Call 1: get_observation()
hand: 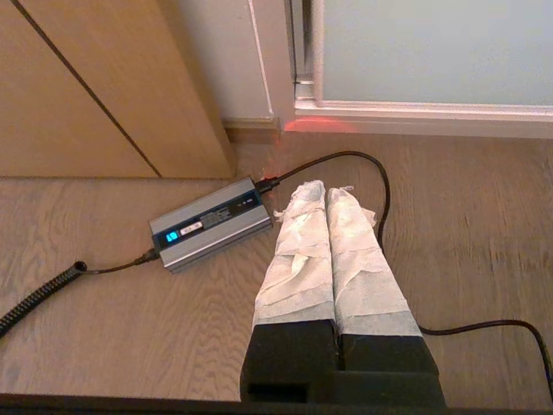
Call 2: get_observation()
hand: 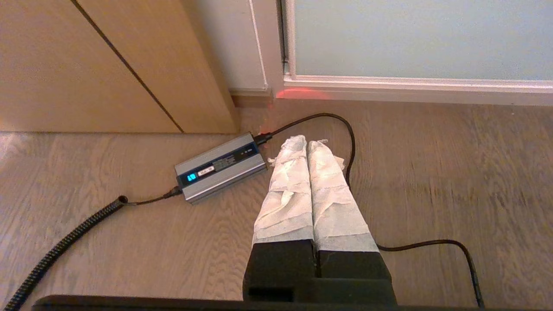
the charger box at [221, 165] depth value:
29.5 inches.
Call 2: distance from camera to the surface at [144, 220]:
30.1 inches.
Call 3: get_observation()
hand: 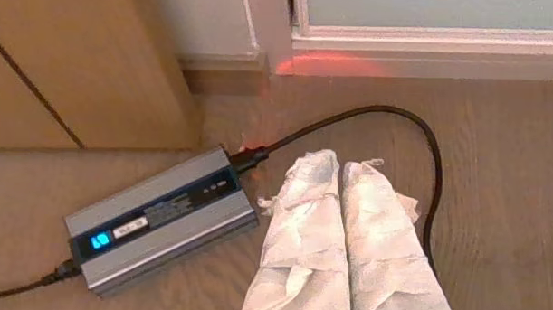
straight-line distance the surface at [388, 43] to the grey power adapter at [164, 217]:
15.2 inches.
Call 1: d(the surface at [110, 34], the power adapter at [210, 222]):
15.0 inches.
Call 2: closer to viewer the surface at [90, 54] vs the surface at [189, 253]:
The surface at [90, 54].
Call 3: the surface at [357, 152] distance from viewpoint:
31.8 inches.
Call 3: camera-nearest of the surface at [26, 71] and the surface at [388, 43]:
The surface at [26, 71].
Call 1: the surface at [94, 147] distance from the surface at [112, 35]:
12.1 inches.
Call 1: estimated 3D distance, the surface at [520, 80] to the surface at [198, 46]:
23.5 inches.
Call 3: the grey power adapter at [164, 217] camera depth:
29.3 inches.
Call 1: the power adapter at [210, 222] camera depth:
29.5 inches.
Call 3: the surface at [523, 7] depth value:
30.0 inches.
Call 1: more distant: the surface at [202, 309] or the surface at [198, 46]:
The surface at [202, 309].
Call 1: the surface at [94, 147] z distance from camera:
28.5 inches.
